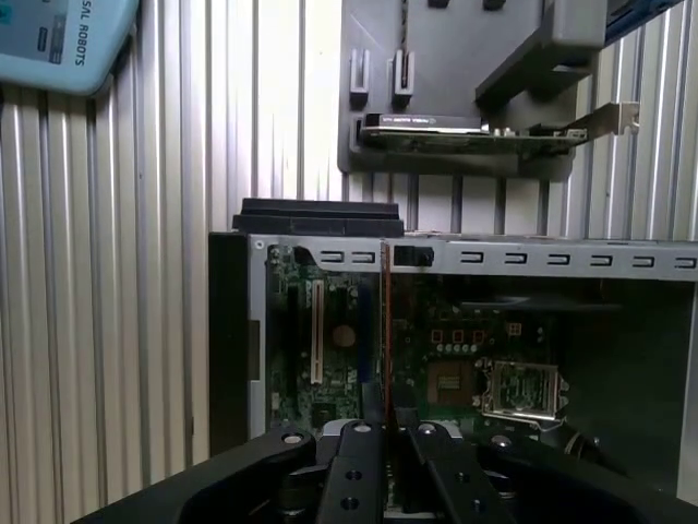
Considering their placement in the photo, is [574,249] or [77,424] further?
[77,424]

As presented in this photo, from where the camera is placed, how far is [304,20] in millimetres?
362

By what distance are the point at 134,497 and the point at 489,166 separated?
36.2 centimetres

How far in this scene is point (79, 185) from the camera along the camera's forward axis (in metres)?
0.368

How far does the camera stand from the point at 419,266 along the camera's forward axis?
21.3 centimetres

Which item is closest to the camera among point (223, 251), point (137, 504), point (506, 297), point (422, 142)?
point (137, 504)

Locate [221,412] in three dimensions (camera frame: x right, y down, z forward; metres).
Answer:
(-0.064, 0.073, 0.217)

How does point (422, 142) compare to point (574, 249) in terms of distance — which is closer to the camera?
point (574, 249)

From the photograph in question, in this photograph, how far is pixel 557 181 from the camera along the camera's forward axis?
382mm

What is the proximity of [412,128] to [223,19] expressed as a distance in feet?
0.651

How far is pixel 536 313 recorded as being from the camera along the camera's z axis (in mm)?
378

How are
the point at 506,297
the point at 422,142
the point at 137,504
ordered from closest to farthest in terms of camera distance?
the point at 137,504 → the point at 506,297 → the point at 422,142

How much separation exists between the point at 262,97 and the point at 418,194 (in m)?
0.158

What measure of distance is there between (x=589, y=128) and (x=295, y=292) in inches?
9.89

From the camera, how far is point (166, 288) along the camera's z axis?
0.378m

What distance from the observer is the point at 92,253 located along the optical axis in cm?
37.6

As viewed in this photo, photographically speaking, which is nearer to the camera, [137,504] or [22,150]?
[137,504]

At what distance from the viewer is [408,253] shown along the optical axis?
21.2cm

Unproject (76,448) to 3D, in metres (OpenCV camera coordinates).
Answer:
(-0.252, 0.167, 0.393)

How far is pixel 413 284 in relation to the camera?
373 mm

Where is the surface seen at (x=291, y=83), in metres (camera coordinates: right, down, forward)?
(-0.049, -0.156, 0.366)

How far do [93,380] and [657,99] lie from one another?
563 mm

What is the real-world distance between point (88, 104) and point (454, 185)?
321mm
